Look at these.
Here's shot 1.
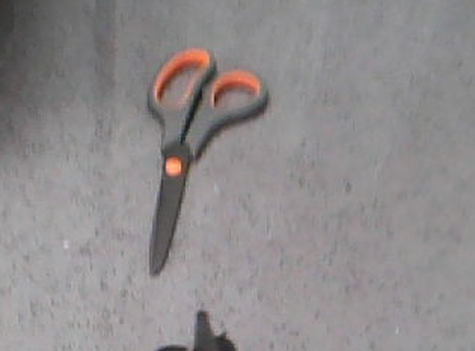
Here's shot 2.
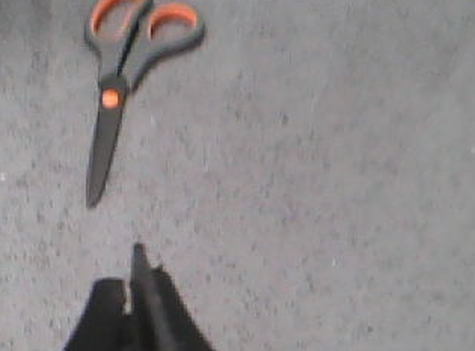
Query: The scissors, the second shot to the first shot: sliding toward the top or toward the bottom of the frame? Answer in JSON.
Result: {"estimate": "toward the bottom"}
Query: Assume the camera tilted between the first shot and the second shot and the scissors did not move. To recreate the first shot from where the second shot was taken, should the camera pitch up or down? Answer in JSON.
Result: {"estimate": "up"}
